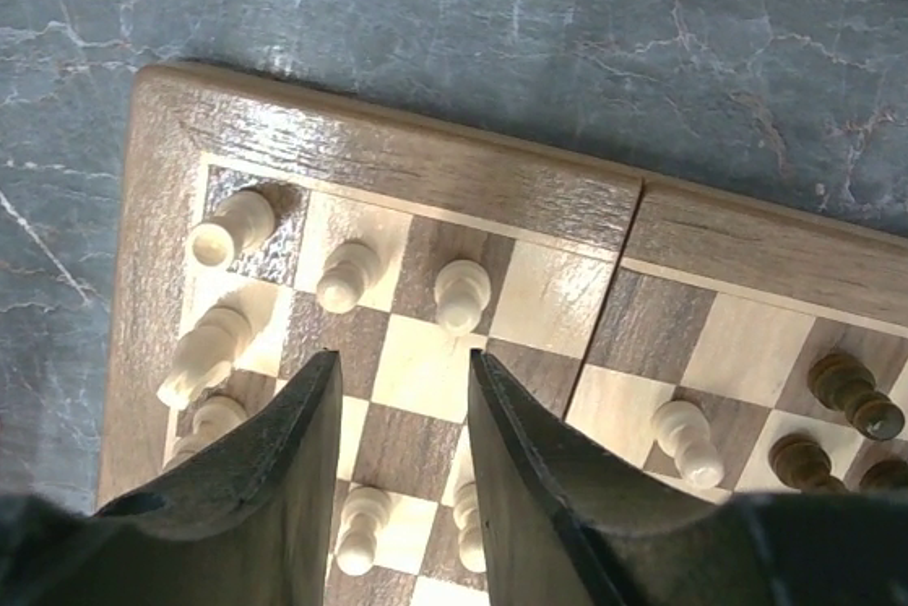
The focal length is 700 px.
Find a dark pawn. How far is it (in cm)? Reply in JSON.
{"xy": [838, 374], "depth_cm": 19.4}
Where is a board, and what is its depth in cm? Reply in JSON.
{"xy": [676, 291], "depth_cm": 19.7}
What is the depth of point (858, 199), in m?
0.210
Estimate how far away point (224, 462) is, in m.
0.088
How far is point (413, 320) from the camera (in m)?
0.208
